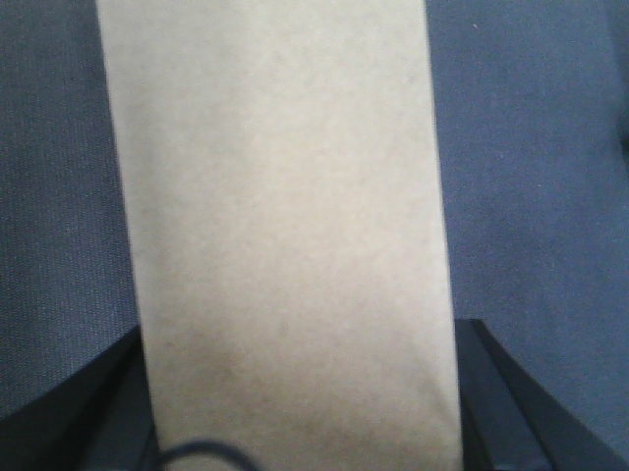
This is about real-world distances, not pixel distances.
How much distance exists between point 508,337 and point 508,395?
0.349 meters

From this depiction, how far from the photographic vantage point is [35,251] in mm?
288

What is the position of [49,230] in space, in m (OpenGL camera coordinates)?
(-0.150, -0.010, -0.291)

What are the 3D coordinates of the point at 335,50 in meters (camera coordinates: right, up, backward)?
(0.005, 0.026, -0.076)

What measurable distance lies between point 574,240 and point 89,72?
1.331 feet

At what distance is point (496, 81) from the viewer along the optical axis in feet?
1.383

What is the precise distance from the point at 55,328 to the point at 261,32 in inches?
10.47

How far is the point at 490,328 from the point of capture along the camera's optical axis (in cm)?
38.8

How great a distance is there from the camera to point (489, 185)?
0.404 metres

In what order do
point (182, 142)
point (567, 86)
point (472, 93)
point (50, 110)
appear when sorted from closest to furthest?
point (182, 142), point (50, 110), point (472, 93), point (567, 86)

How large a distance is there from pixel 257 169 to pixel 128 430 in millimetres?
43

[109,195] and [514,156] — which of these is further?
[514,156]

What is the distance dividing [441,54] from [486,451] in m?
0.388

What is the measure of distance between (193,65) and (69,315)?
257 millimetres

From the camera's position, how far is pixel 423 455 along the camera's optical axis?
75mm

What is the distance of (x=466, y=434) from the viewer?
0.075 m

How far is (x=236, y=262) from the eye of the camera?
0.075 m

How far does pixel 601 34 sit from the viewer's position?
1.559 ft

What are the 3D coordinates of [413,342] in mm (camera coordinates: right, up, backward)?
(17, -20, -75)

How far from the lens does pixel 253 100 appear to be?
75 millimetres

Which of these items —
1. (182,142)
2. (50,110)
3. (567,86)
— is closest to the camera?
(182,142)

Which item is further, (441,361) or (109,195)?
(109,195)
